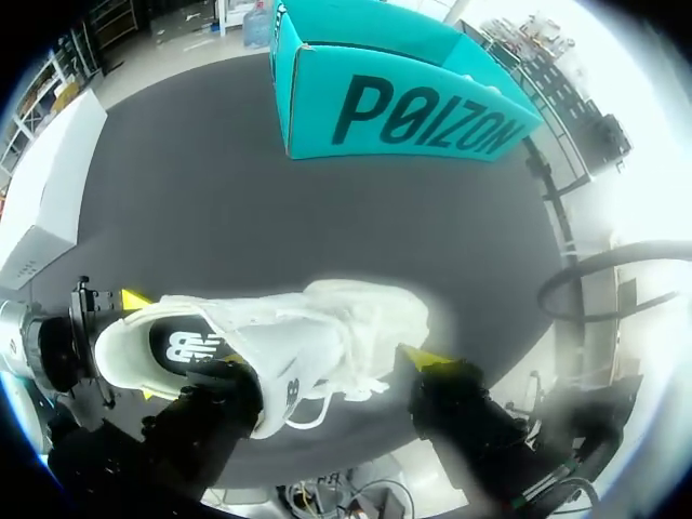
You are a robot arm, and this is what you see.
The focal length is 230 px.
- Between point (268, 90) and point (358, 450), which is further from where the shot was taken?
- Point (268, 90).
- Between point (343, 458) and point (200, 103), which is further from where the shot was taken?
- Point (200, 103).
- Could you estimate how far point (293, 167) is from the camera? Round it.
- 26 cm.
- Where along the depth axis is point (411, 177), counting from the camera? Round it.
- 29 cm.
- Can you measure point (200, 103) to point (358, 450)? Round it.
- 54 cm.
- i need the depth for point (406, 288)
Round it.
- 26 cm.
